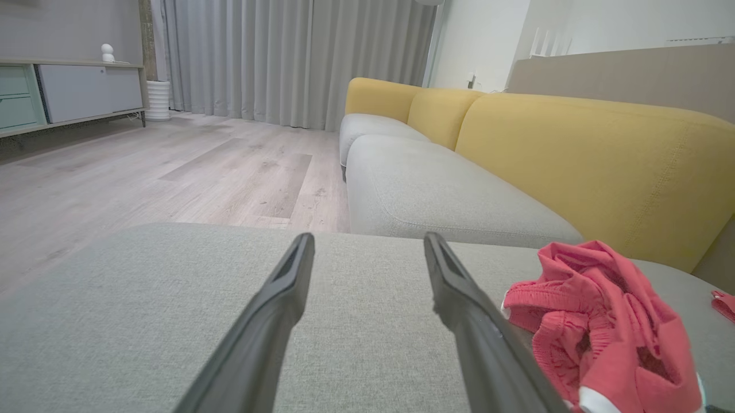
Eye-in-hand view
Which sits in front relative to the camera, the spot at 341,42 or the spot at 517,116?
the spot at 517,116

Which of these is closer to the viewer: the spot at 82,21 or the spot at 146,203?
the spot at 146,203

Tell me the distance between the spot at 122,93 and the spot at 517,116. No need to be exact.
~266 cm

Who's closer to the camera, the spot at 122,93 or the spot at 231,102?
the spot at 122,93

Please compute the straight-line distance between the spot at 85,51 and the spot at 231,102. No need to be exact.
~142 cm

